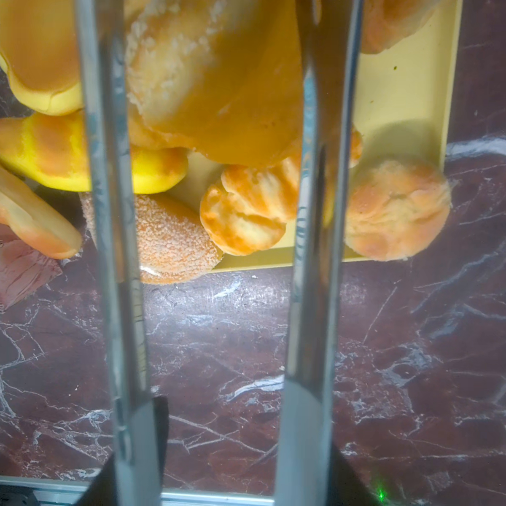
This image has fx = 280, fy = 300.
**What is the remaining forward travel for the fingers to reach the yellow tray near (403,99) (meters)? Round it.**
About 0.15 metres.

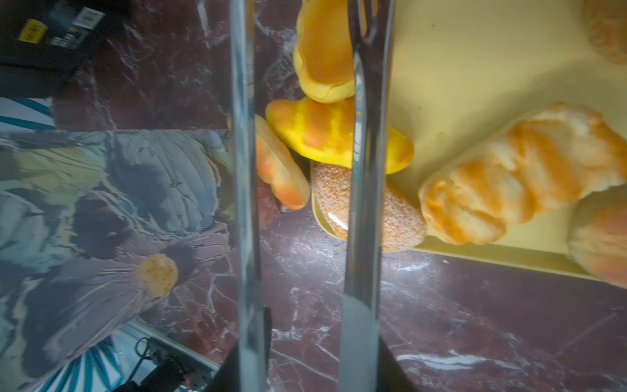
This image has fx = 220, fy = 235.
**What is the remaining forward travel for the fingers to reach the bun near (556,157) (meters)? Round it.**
About 0.07 metres.

